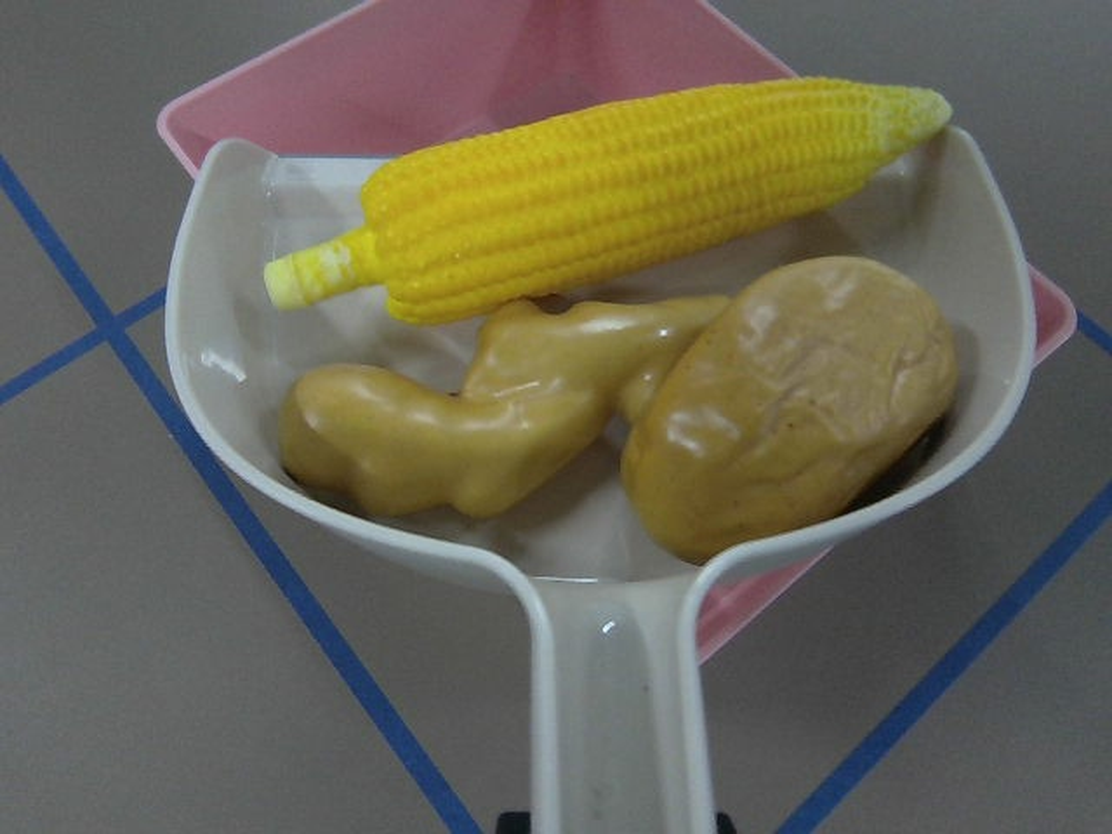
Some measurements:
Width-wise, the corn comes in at 4.1cm.
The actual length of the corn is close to 18.4cm.
